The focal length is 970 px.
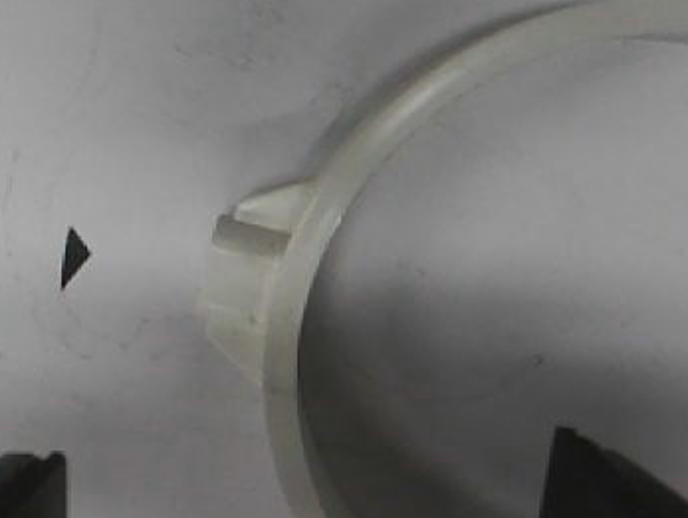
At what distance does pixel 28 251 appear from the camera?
17.3cm

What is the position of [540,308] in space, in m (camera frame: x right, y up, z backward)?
(0.036, -0.009, -0.178)

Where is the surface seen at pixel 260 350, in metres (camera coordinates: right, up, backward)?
(-0.015, -0.017, -0.176)

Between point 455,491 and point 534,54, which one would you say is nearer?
point 534,54

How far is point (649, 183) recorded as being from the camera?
175mm

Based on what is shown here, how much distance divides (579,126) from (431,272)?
0.036 meters

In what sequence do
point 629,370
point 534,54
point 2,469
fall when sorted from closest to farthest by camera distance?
point 2,469 < point 534,54 < point 629,370

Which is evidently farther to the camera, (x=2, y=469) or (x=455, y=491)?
(x=455, y=491)

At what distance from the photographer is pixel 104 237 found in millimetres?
173

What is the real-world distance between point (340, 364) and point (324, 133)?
42 millimetres

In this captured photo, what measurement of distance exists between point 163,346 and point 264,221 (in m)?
0.031

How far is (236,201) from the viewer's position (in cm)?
17.4

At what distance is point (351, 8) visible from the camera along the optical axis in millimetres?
169

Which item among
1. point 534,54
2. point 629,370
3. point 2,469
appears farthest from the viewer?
point 629,370

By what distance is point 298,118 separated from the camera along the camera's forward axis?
6.75 inches

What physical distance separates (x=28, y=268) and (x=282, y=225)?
47mm

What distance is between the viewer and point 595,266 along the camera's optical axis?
17.7cm

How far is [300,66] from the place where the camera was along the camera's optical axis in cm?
17.0

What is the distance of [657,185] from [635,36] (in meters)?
0.028

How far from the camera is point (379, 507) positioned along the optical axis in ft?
0.601

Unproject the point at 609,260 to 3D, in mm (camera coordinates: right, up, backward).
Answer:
(48, 0, -177)
